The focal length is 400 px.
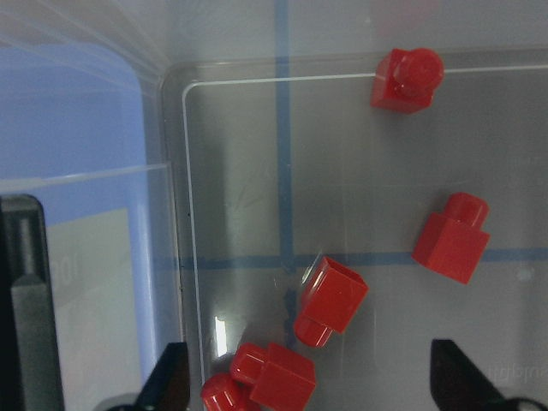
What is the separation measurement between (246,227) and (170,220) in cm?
5.6

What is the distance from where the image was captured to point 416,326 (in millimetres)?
307

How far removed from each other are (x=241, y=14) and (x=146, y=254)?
161mm

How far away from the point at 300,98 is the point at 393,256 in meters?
0.137

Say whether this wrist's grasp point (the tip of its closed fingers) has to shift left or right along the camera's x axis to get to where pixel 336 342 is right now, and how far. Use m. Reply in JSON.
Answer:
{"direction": "right", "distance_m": 0.035}

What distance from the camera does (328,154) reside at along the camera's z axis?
293mm

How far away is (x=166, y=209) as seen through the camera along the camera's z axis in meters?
0.294

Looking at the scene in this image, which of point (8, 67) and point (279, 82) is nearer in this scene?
point (8, 67)

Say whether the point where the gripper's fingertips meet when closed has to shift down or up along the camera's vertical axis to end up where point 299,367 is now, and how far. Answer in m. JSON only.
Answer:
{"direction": "down", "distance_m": 0.057}

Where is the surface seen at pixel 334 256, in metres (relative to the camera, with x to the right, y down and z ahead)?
(0.044, 0.037, 0.302)

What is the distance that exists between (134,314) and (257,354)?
0.090 meters

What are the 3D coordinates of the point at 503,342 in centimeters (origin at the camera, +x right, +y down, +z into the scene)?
(17.7, 10.5, 30.8)

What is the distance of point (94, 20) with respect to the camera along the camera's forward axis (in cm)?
19.1

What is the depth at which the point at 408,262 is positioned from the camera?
30.2cm

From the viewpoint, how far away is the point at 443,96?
0.940 feet

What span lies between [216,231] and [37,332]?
0.169 meters

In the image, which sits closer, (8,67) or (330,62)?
(8,67)

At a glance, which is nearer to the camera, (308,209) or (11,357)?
(11,357)

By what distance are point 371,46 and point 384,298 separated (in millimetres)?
184

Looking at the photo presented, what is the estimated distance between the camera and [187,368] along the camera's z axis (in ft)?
0.472

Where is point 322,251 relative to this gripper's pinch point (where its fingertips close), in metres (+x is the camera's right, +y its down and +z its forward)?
(0.023, -0.024, 0.141)

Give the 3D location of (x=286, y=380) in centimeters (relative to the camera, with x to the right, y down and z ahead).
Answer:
(0.7, 11.9, 27.1)

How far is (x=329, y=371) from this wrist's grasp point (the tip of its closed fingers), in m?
0.169

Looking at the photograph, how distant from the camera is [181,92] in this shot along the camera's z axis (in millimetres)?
288

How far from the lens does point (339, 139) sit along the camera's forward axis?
292 mm
